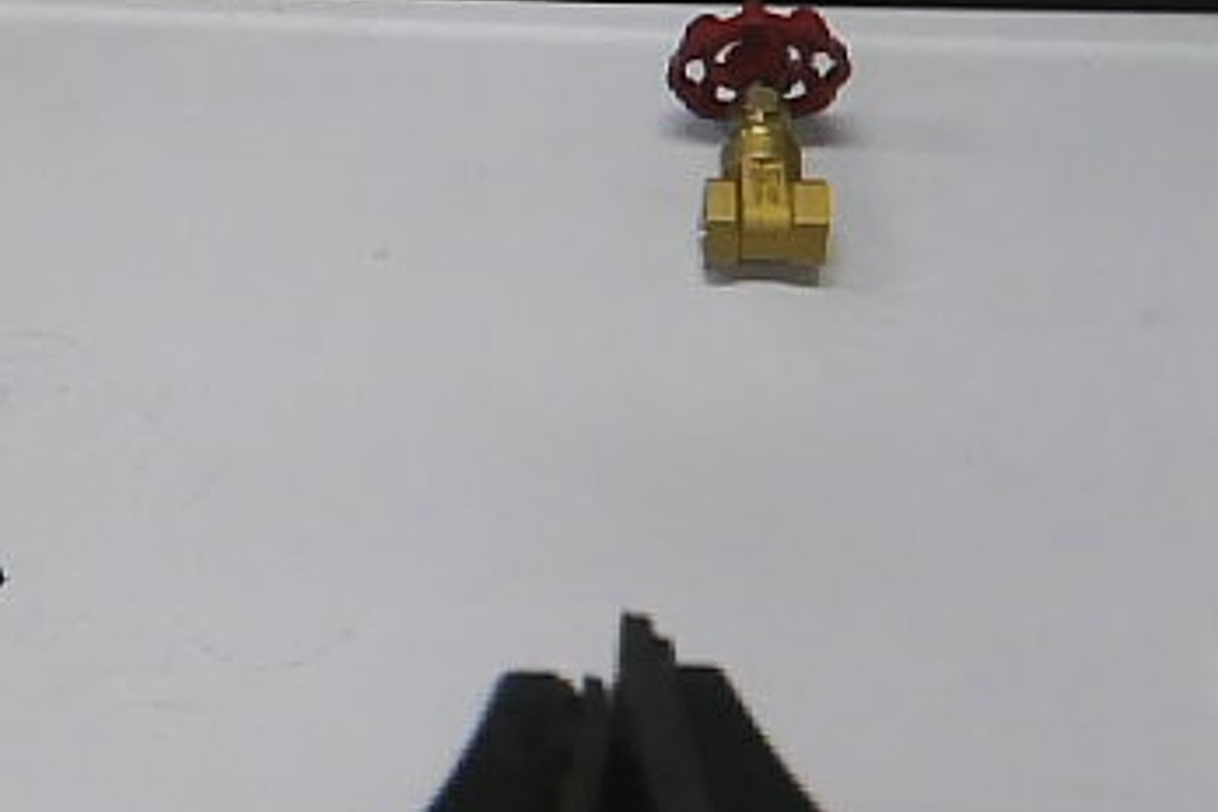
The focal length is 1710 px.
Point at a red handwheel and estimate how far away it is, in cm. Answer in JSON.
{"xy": [792, 54], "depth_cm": 49.5}
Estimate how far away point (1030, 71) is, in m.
0.54
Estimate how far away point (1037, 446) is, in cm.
44.0
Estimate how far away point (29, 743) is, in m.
0.38
